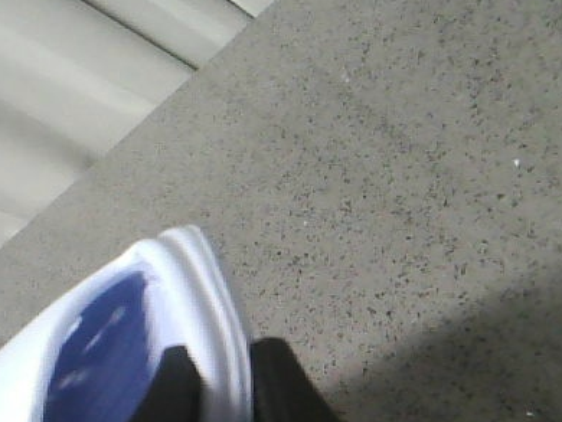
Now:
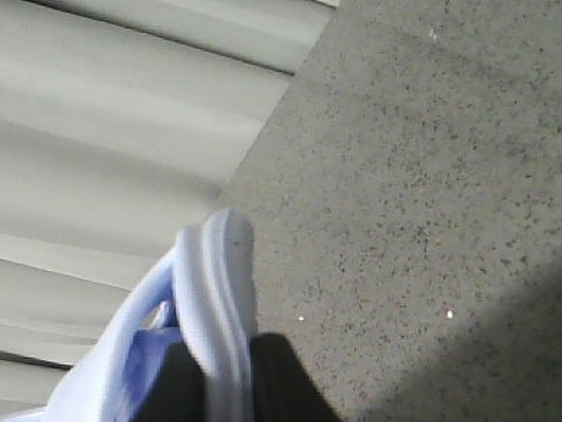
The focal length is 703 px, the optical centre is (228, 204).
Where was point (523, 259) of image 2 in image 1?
[389, 313]
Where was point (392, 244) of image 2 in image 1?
[266, 265]
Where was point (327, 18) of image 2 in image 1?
[243, 25]
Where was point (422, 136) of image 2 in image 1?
[316, 171]
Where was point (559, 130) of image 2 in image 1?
[446, 204]
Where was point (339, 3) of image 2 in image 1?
[258, 15]
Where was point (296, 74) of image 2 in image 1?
[199, 69]
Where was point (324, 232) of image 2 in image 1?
hidden
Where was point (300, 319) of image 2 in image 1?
hidden
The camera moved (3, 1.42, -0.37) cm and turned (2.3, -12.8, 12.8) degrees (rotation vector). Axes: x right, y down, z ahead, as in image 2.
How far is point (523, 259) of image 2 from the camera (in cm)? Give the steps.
Same point in image 1: (389, 313)
Lens distortion: small
Without the rotation = (389, 313) rotated by (-2.3, 12.8, -12.8) degrees = (593, 292)
Shift in x = 593 - 523 = 70 px
Pixels from centre = 593 - 228 = 365 px
Depth = (focal length × move right - pixels from centre × move ahead) / shift = (703 × 3 - 365 × (-0.37)) / 70 = (2109 - (-135.05)) / 70 = 2244.05 / 70 = 32.1 cm
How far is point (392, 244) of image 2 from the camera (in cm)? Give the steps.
Same point in image 1: (266, 265)
Lens distortion: small
Without the rotation = (266, 265) rotated by (-2.3, 12.8, -12.8) degrees = (444, 268)
Shift in x = 444 - 392 = 52 px
Pixels from centre = 444 - 228 = 216 px
Depth = (focal length × move right - pixels from centre × move ahead) / shift = (703 × 3 - 216 × (-0.37)) / 52 = (2109 - (-79.92)) / 52 = 2188.92 / 52 = 42.1 cm
